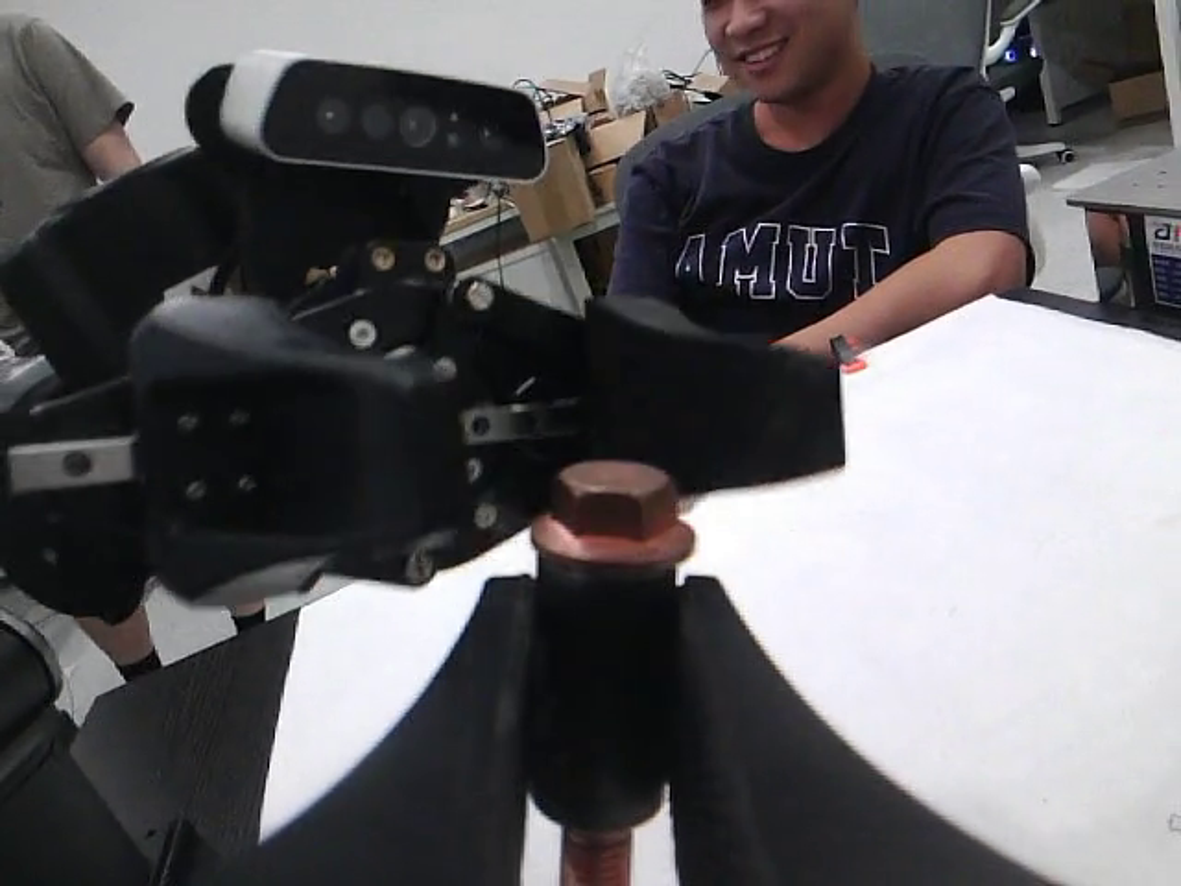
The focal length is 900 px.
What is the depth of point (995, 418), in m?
0.57
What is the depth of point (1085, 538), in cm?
44.0
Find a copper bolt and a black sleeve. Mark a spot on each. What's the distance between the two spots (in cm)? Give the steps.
Copper bolt: at (596, 859), depth: about 11.0 cm
Black sleeve: at (646, 244), depth: about 108.7 cm
Gap in the image plane: about 25.5 cm
Depth gap = 108.7 - 11.0 = 97.7 cm
Total distance = sqrt(gap in the image plane^2 + depth gap^2) = sqrt(25.5^2 + 97.7^2) = 101.0 cm
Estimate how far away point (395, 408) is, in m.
0.13
